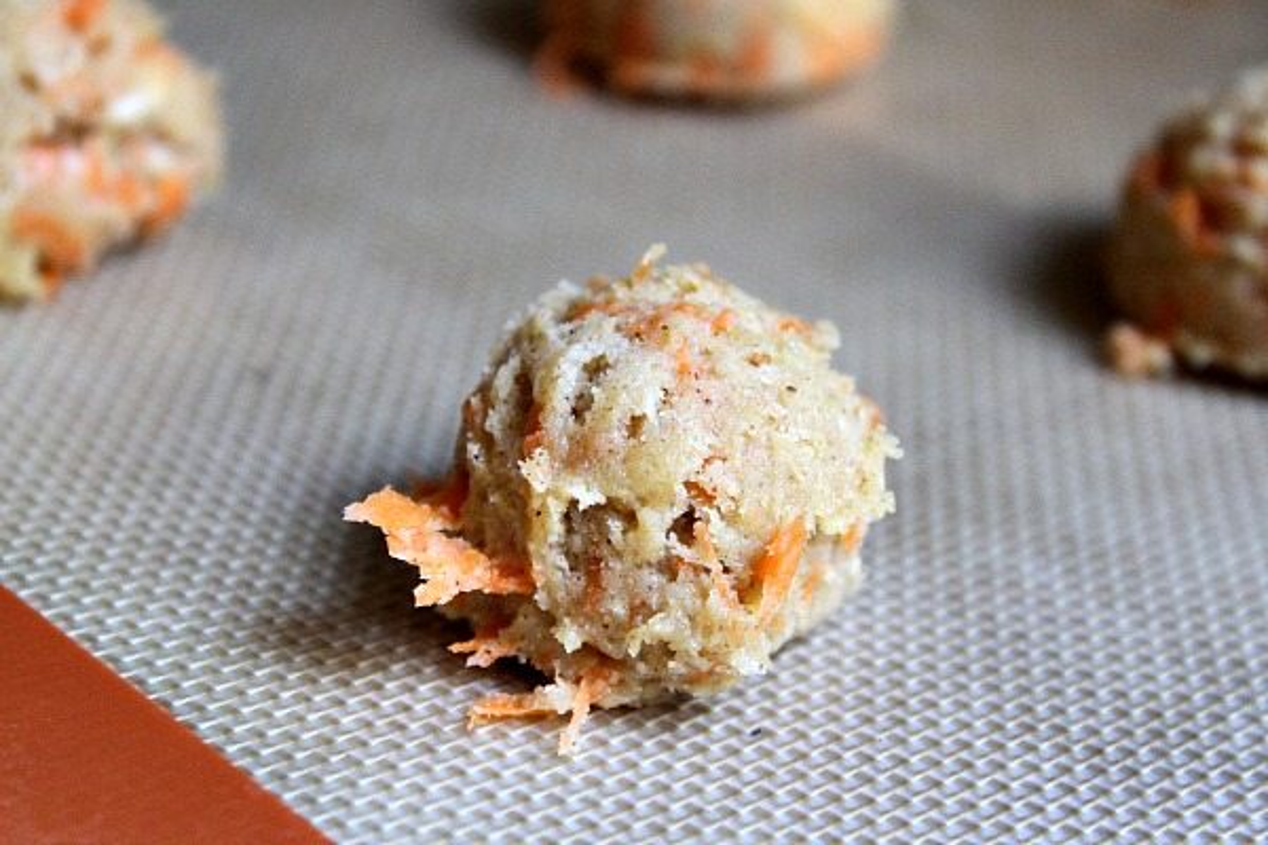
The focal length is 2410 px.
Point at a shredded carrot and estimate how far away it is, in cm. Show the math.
Position in the image: (438, 550)
Opposite edges: (356, 503), (529, 594)
Apparent size = √((529 - 356)² + (594 - 503)²) = 195 px
Physical size ≈ 1.6 cm
Depth = focal length × physical size / apparent size = 2410 × 1.6 / 195 = 19.8 cm
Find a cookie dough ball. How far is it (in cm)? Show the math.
Position in the image: (647, 495)
Opposite edges: (444, 609), (846, 377)
Apparent size = √((846 - 444)² + (609 - 377)²) = 464 px
Physical size ≈ 3.8 cm
Depth = focal length × physical size / apparent size = 2410 × 3.8 / 464 = 19.7 cm
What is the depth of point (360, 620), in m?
0.209
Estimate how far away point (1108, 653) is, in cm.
21.6
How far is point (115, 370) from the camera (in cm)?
24.8
